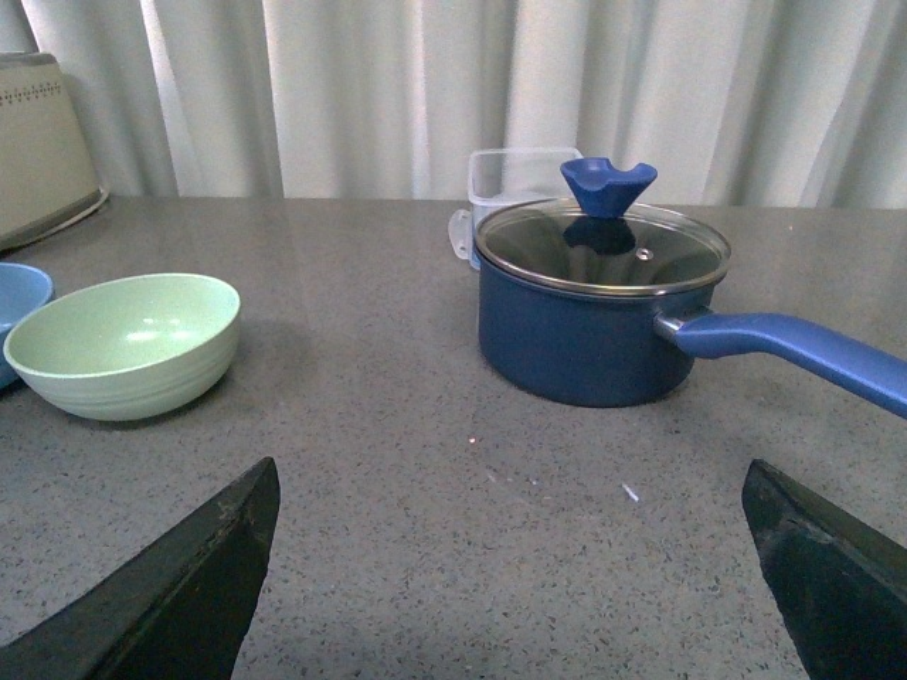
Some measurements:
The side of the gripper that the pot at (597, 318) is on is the right.
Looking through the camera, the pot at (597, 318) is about thirty-three centimetres away.
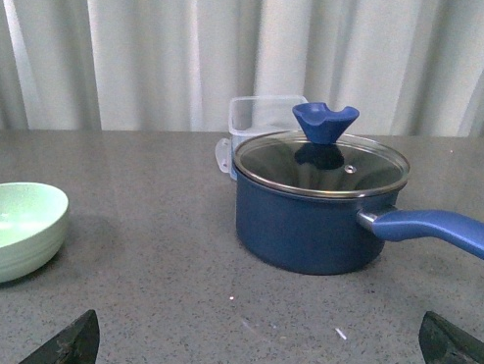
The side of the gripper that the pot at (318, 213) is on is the right.
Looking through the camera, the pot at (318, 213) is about thirty-three centimetres away.
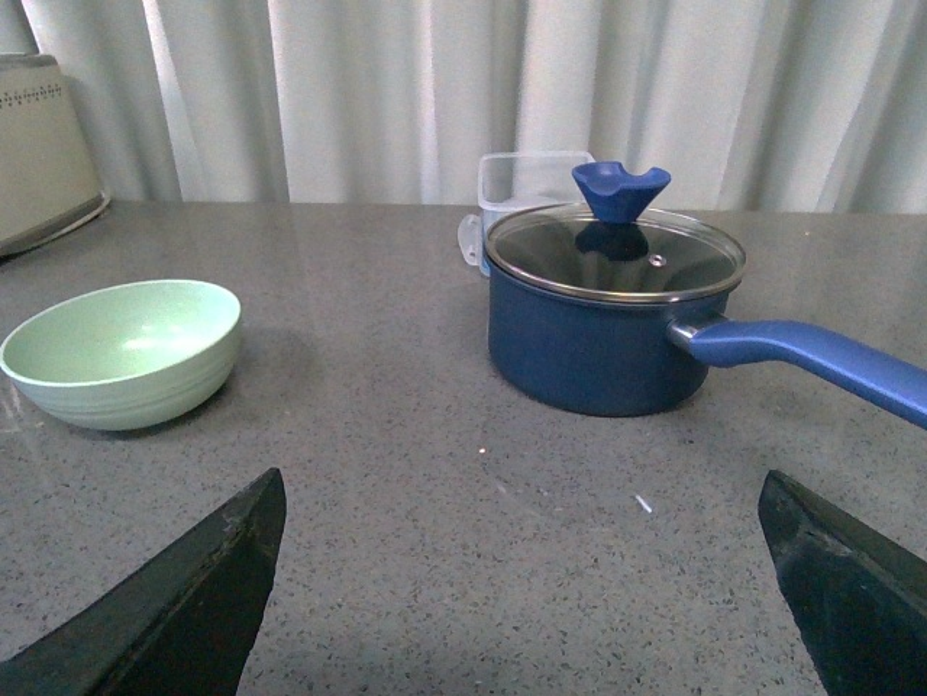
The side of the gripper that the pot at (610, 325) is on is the right.
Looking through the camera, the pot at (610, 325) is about thirty-three centimetres away.
